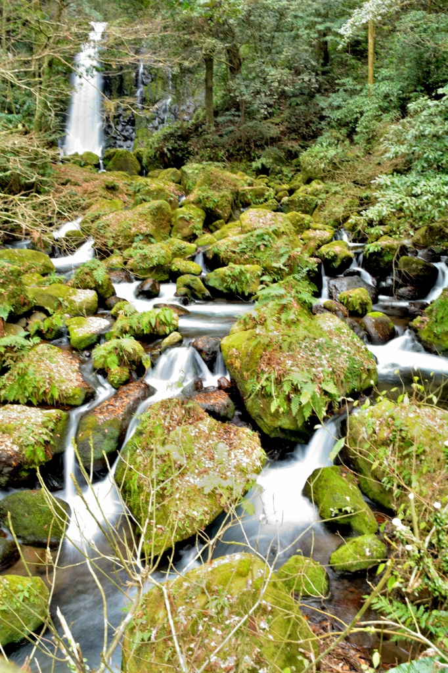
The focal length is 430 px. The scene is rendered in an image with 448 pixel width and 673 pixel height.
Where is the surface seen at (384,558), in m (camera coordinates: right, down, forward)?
(1.66, 2.29, 4.47)

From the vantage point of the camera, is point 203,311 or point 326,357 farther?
point 203,311

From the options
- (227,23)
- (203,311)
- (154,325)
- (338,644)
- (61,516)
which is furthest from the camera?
(227,23)

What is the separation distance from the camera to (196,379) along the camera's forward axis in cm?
728

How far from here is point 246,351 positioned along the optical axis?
6746mm

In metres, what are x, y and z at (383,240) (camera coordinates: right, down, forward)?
(4.10, -2.47, 11.08)

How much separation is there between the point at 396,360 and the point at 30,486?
6.45m

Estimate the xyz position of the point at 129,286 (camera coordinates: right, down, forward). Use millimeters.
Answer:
(-2326, -1231, 10594)

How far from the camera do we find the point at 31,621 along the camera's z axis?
4.22 meters

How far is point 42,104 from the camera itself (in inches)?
516

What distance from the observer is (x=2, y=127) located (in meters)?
9.74

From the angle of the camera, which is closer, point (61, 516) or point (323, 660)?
point (323, 660)

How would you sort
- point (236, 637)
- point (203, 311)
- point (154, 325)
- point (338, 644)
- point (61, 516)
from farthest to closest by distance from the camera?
point (203, 311), point (154, 325), point (61, 516), point (338, 644), point (236, 637)

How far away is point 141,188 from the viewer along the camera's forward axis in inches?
585

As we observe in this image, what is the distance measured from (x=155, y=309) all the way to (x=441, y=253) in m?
7.61

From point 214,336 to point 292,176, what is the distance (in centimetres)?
1082

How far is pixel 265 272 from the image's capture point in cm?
1034

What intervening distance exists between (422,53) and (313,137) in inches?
208

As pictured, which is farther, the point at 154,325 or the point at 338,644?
the point at 154,325

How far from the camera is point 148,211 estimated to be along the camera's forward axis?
12797 millimetres

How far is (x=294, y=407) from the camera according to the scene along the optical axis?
233 inches

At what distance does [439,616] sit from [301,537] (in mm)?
1835

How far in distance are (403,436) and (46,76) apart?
13.8 m
